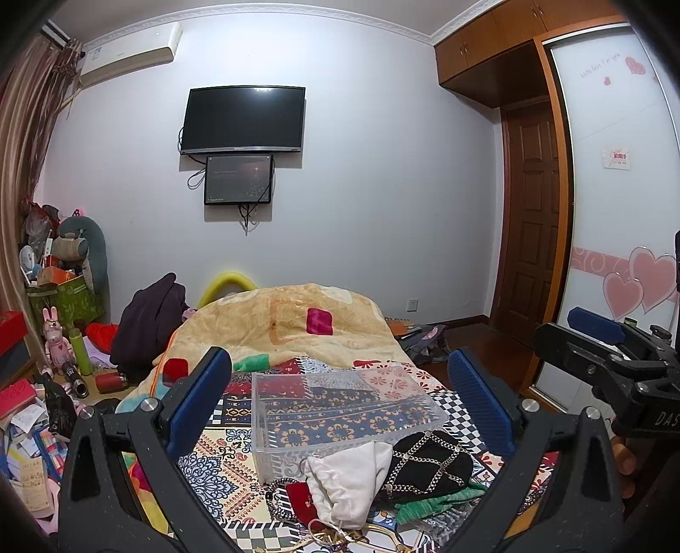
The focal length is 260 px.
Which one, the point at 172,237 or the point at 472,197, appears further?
the point at 472,197

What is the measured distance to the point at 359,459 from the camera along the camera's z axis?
9.15 inches

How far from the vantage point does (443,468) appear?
0.717 ft

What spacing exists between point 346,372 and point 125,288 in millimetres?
1659

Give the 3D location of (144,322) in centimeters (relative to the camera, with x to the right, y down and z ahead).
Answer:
(-63.1, 15.5, 66.0)

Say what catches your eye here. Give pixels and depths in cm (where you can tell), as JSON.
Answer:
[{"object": "beige blanket", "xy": [293, 323], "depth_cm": 77.4}, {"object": "chain lattice", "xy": [429, 468]}, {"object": "white cloth pouch", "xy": [353, 481], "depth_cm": 20.3}, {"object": "empty clear plastic box", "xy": [340, 409]}, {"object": "small red pouch", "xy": [300, 496], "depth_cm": 20.2}, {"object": "TV", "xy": [245, 119], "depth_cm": 123.6}]

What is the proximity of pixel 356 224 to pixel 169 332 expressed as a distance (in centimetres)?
126.9

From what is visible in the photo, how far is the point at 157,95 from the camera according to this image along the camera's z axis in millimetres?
1064

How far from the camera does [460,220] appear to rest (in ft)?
6.235

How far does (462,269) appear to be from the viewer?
201.1 centimetres

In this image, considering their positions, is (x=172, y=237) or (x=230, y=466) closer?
(x=230, y=466)

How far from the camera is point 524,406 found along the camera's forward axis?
0.062 metres

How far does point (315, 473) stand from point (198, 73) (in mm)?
1962

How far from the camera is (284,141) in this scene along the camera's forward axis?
4.379 ft

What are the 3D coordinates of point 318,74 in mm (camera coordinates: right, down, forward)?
(-144, -1318, 1348)

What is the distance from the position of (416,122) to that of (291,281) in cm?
143.4

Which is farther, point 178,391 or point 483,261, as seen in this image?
point 483,261

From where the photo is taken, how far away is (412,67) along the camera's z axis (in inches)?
59.15
